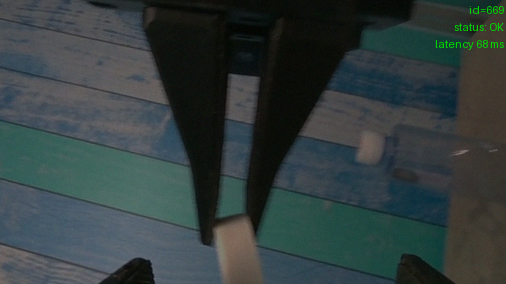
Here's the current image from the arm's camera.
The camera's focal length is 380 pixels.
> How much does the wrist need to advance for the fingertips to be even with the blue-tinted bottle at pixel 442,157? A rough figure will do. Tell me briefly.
22 centimetres ahead.
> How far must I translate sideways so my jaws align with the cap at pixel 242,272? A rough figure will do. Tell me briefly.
Roughly 1 centimetre to the left for the cap at pixel 242,272.
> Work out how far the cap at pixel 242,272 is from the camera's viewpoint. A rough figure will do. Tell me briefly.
Roughly 11 centimetres.
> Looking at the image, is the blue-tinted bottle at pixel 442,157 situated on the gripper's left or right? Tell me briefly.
Going by the photo, right.
